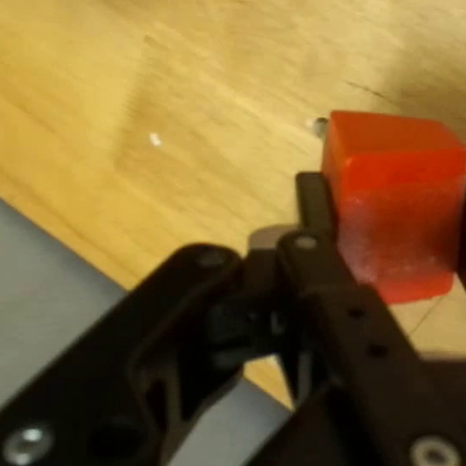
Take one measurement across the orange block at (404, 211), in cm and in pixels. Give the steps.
Real size ≈ 3.3 cm
Edges: (334, 203), (461, 218)
Size in pixels = sqrt((461 - 334)^2 + (218 - 203)^2) = 128 px
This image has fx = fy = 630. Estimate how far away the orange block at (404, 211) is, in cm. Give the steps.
Depth = focal length * real size / size in pixels = 630 * 3.3 / 128 = 16.2 cm
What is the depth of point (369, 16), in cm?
22.8
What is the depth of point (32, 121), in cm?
31.9
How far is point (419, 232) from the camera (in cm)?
15.4
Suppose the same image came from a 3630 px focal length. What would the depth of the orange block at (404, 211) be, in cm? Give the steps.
Depth = focal length * real size / size in pixels = 3630 * 3.3 / 128 = 93.6 cm
